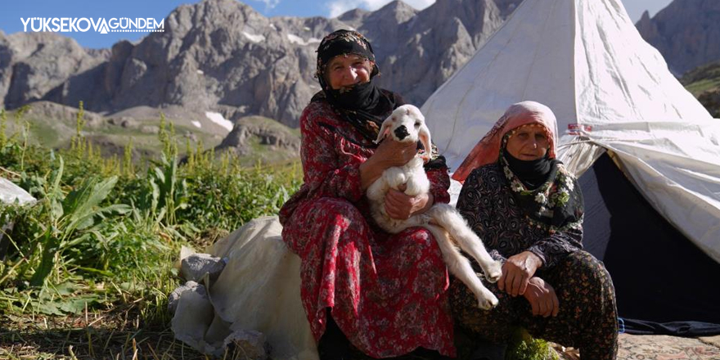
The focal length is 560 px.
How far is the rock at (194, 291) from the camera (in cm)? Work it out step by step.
Endpoints: (167, 304), (205, 288)
Physical span ≈ 21.8 cm
Span in the image = √((205 − 167)² + (304 − 288)²) = 41 px
Distance from the camera = focal length × physical span ÷ span in the image = 560 × 21.8 ÷ 41 = 297.8 cm
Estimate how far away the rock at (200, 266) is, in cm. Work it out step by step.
Endpoints: (180, 262), (224, 267)
Physical span ≈ 25.9 cm
Span in the image = √((224 − 180)² + (267 − 262)²) = 44 px
Distance from the camera = focal length × physical span ÷ span in the image = 560 × 25.9 ÷ 44 = 329.6 cm
